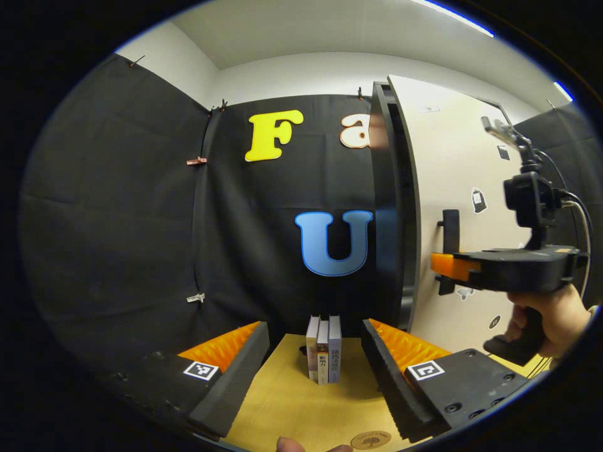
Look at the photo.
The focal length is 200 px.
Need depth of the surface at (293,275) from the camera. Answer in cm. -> It's roughly 81.7 centimetres from the lens.
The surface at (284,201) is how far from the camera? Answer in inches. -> Its depth is about 32.7 inches.
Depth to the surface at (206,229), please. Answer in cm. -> Looks like 85.6 centimetres.
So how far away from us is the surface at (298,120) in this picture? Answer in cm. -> Roughly 83.3 centimetres.
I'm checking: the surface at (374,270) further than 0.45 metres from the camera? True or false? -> True.
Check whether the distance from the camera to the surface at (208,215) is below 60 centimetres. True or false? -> False.
